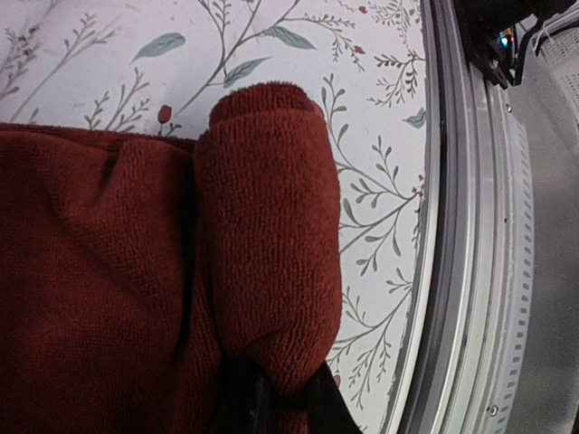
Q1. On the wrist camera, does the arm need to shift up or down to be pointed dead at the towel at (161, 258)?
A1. up

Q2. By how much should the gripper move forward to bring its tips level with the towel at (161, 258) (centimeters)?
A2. 0.6 cm

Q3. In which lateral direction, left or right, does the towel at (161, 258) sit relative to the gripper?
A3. left

